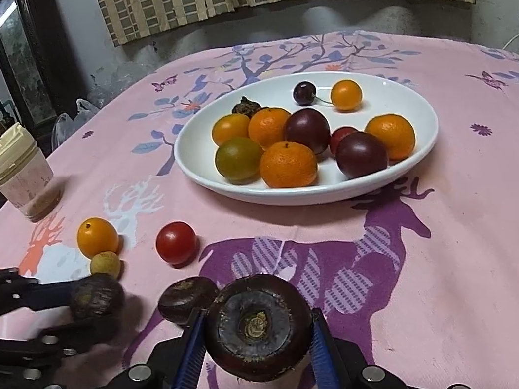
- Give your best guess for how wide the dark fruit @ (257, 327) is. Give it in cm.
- 4.2 centimeters
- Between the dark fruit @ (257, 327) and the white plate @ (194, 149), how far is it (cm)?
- 23.0 centimeters
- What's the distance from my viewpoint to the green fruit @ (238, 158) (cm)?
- 23.7 centimeters
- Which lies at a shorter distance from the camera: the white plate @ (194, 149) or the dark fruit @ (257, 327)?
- The dark fruit
